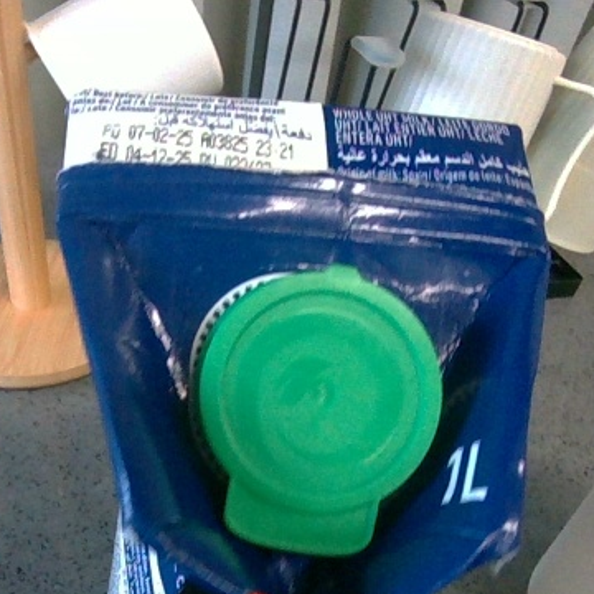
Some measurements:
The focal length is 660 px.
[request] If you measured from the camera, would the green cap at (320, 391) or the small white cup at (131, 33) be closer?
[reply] green cap
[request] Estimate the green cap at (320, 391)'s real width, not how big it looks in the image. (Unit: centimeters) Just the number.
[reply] 2.9
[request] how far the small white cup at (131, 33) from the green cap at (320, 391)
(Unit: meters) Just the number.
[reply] 0.247
